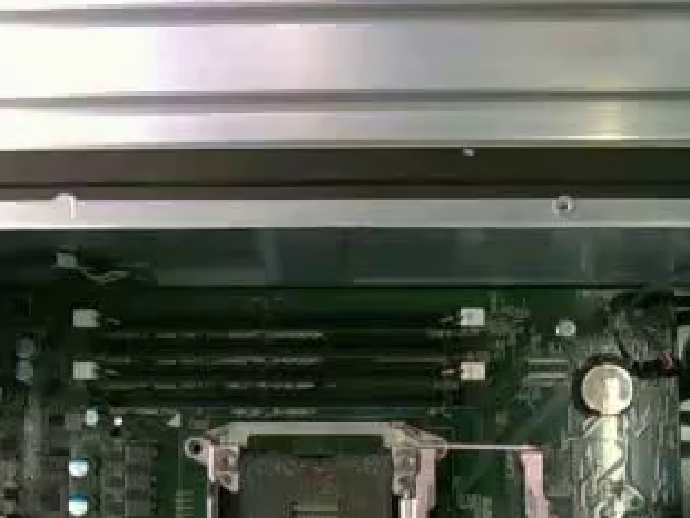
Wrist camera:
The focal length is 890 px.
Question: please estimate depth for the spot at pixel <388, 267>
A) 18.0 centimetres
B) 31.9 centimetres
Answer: B)

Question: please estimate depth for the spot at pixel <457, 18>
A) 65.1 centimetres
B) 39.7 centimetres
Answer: B)

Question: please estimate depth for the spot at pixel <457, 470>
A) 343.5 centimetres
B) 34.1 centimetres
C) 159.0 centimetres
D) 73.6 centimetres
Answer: B)

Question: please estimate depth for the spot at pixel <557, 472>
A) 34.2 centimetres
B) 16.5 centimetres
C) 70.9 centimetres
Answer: A)

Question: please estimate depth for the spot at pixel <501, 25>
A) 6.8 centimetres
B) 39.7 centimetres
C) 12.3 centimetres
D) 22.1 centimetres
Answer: B)

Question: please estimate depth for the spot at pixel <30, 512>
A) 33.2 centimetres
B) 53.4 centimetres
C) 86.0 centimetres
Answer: A)

